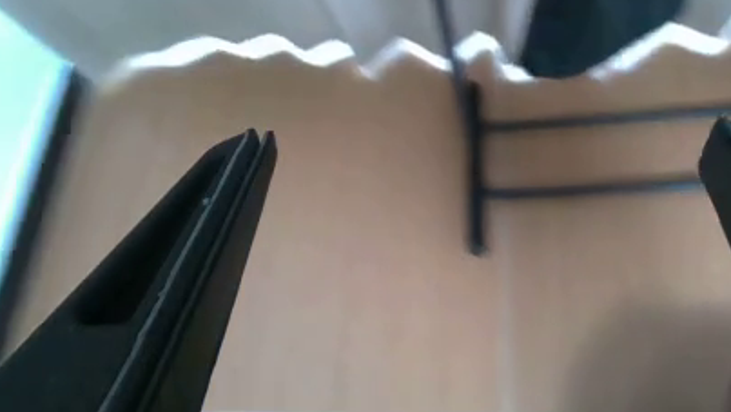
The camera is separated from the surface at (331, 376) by 48.0in.
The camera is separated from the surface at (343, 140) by 54.4in.
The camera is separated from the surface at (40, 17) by 53.9in.
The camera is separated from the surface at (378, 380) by 46.7in.
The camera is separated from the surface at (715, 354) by 39.8in.
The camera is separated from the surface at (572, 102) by 48.3in.
